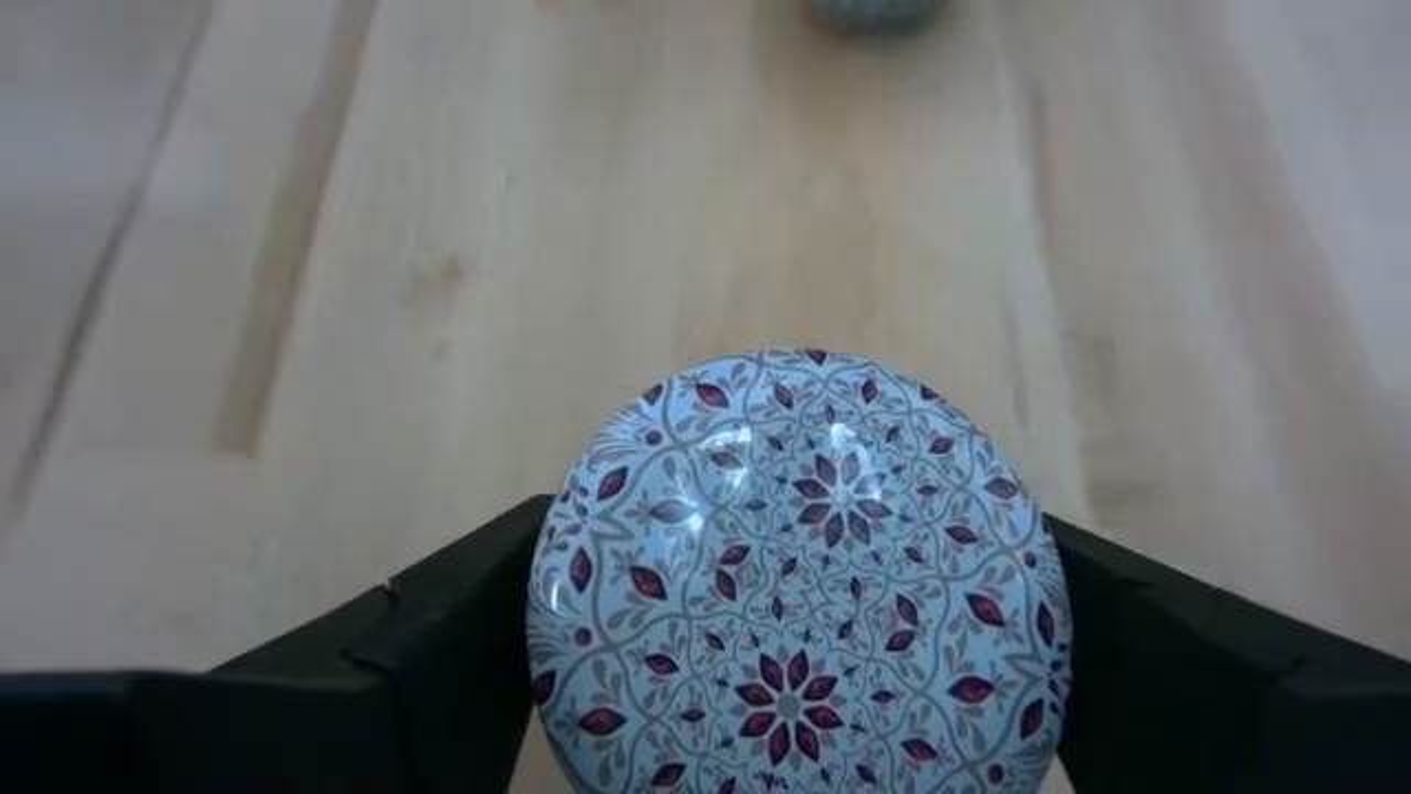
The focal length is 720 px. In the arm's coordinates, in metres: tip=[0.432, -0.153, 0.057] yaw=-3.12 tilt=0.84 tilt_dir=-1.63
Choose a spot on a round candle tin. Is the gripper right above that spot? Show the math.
Round candle tin: at (799, 578)
Spot straight below the gripper: (777, 529)
Gap right in the picture ≈ -0.002 m
Gap up in the picture ≈ -0.014 m
Picture right, in the arm's axes = (cos(yaw), sin(yaw)) = (cos(-3.12), sin(-3.12)) = (-1.000, -0.022)
Picture up, in the arm's axes = (-sin(yaw), cos(yaw)) = (0.022, -1.000)
Move = gap right × picture right + gap up × picture up = -0.002 × (-1.000, -0.022) + (-0.014) × (0.022, -1.000) = (0.002, 0.014) m
New position = tip + move = (0.432, -0.153) + (0.002, 0.014) = (0.434, -0.139) m
Length of the move = √(0.002² + 0.014²) = 0.014 m
Lined up (within 0.02 m)? 0.014 < 0.02, so yes
